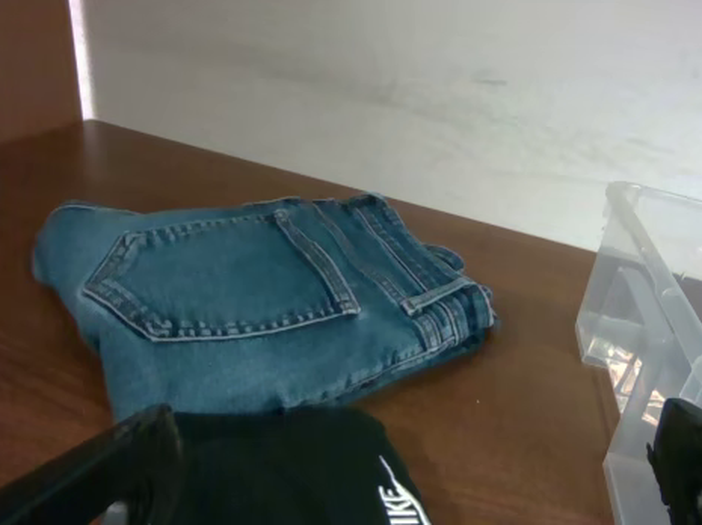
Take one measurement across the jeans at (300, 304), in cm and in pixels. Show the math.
True size ≈ 26.5 cm
Opposite edges: (69, 311), (489, 300)
Size in the image = √((489 − 69)² + (311 − 300)²) = 420 px
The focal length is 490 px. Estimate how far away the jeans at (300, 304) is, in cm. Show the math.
Distance from the camera = focal length × true size / size in the image = 490 × 26.5 / 420 = 30.9 cm
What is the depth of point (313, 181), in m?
0.64
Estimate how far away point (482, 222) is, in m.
0.64
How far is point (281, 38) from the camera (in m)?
0.58
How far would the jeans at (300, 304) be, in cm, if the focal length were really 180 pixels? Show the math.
Distance from the camera = focal length × true size / size in the image = 180 × 26.5 / 420 = 11.4 cm
